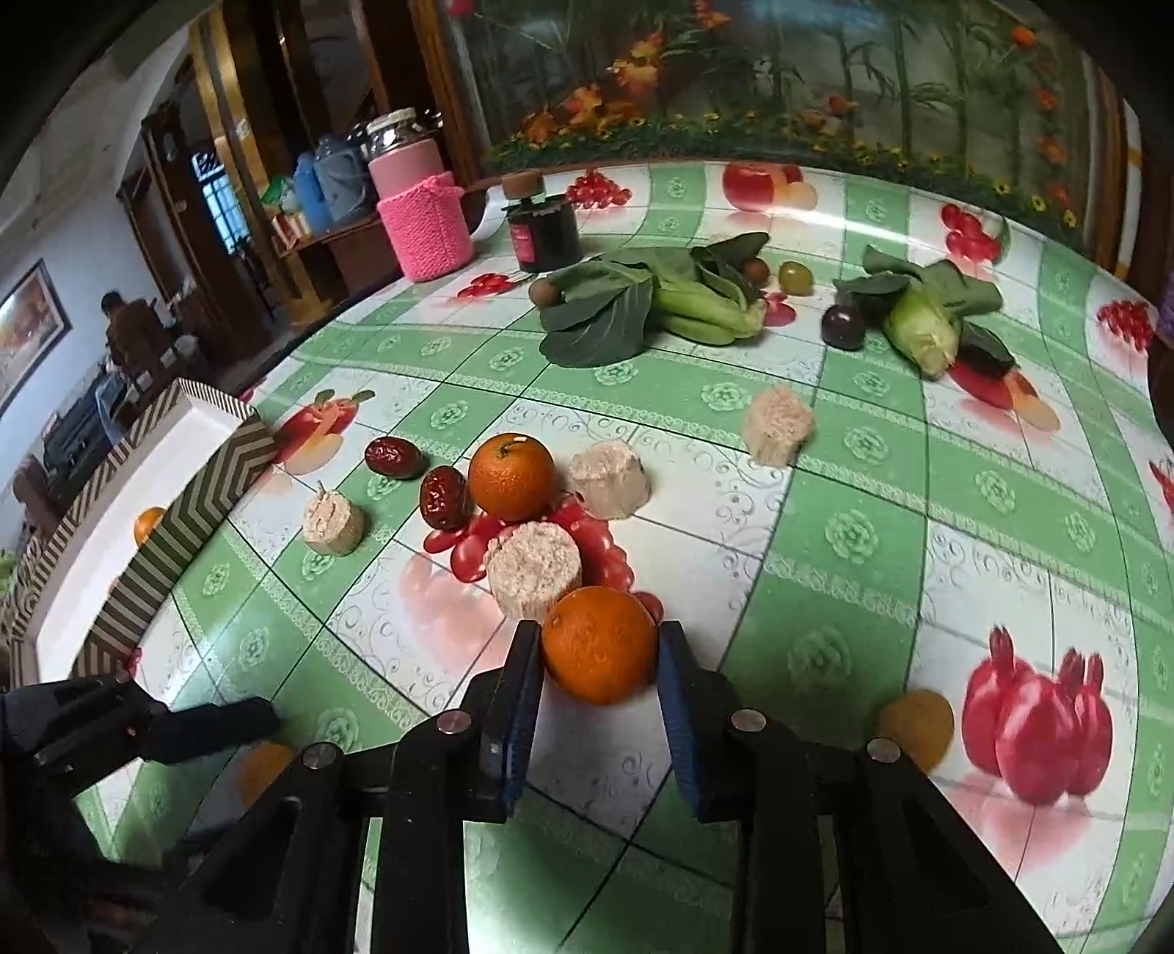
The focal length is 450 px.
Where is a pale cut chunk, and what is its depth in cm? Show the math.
Position in the image: (534, 566)
Endpoints: (492, 593), (578, 550)
Apparent span = sqrt((578 - 492)^2 + (593 - 550)^2) = 96 px
Physical span: about 2.8 cm
Distance from the camera = focal length * physical span / apparent span = 450 * 2.8 / 96 = 13.1 cm
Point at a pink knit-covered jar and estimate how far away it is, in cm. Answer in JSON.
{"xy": [426, 213], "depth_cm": 33.1}
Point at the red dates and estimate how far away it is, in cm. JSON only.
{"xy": [445, 497], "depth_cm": 16.5}
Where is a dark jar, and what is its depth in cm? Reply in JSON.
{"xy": [540, 228], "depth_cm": 30.7}
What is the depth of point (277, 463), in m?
0.23
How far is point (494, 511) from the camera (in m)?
0.16
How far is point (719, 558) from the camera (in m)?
0.14
